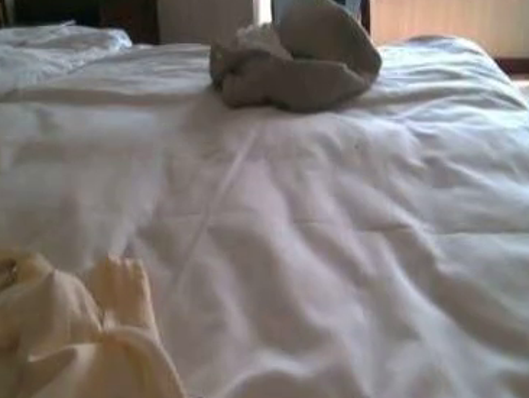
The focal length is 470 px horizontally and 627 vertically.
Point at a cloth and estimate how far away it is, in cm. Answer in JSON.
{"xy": [307, 62], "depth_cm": 80.5}
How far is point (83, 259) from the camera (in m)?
0.452
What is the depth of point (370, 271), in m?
0.402
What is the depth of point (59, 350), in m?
0.283
